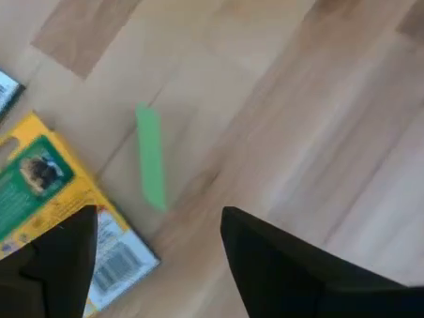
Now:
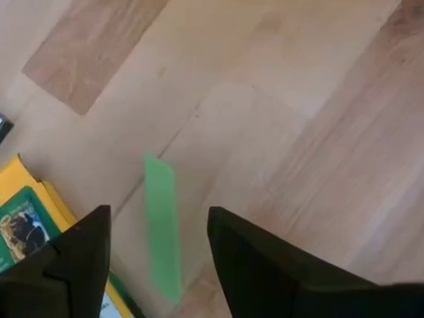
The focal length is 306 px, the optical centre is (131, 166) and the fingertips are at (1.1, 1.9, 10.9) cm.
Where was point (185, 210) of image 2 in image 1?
[167, 151]
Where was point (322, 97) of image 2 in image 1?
[269, 59]
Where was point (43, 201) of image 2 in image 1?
[56, 146]
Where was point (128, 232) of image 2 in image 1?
[124, 167]
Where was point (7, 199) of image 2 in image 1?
[26, 145]
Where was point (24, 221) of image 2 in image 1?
[41, 162]
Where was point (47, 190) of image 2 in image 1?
[58, 137]
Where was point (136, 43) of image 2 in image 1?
[125, 21]
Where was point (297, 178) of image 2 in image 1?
[251, 121]
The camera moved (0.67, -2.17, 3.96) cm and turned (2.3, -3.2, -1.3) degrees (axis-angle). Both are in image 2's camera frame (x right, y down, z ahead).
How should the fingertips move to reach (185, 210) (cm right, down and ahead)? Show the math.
In image 1: (167, 151)
Lens distortion: small
Without the rotation = (167, 151) rotated by (-2.3, 3.2, 1.3) degrees = (185, 164)
Shift in y = 164 - 210 = -46 px
Pixels from centre = 164 - 166 = -2 px
Depth = (focal length * move down - pixels from centre * move ahead) / shift = (306 * (-2.17) - (-2) * 3.96) / (-46) = (-664.02 - (-7.92)) / (-46) = -656.1 / (-46) = 14.3 cm
Right of the camera = (x - centre x) * depth / focal length = (185 - 131) * 14.3 / 306 = 2.5 cm
Down from the camera = (y - centre y) * depth / focal length = (210 - 166) * 14.3 / 306 = 2.1 cm
Offset = (right, down, depth) - fingertips = (2.5, 2.1, 14.3) - (1.1, 1.9, 10.9) = (1.4, 0.2, 3.4) cm
Would closing now pinch that exact spot? no
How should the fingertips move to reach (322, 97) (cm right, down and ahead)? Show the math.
In image 1: (269, 59)
Lens distortion: small
Without the rotation = (269, 59) rotated by (-2.3, 3.2, 1.3) degrees = (290, 73)
Shift in x = 290 - 322 = -32 px
Pixels from centre = 290 - 131 = 159 px
Depth = (focal length * move right - pixels from centre * move ahead) / shift = (306 * 0.67 - 159 * 3.96) / (-32) = (205.02 - 629.64) / (-32) = -424.62 / (-32) = 13.3 cm
Right of the camera = (x - centre x) * depth / focal length = (322 - 131) * 13.3 / 306 = 8.3 cm
Down from the camera = (y - centre y) * depth / focal length = (97 - 166) * 13.3 / 306 = -3.0 cm
Offset = (right, down, depth) - fingertips = (8.3, -3.0, 13.3) - (1.1, 1.9, 10.9) = (7.2, -4.9, 2.4) cm
Would closing now pinch that exact spot? no
